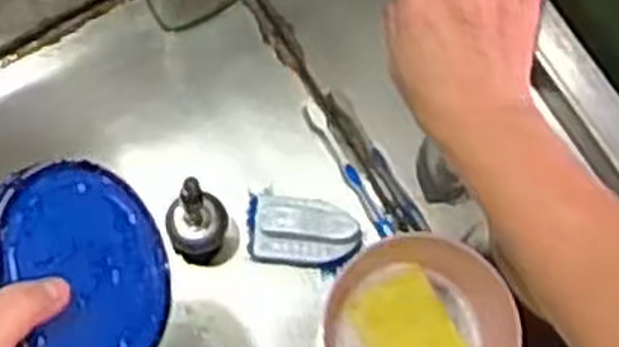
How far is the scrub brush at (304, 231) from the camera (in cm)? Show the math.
Edges: (246, 225), (362, 238)
True size across the view ≈ 10.5 cm
Size in pixels = √((362 − 246)² + (238 − 225)²) = 117 px
Focal length ≈ 1040 px
Distance = focal length × true size / size in pixels = 1040 × 10.5 / 117 = 93.3 cm
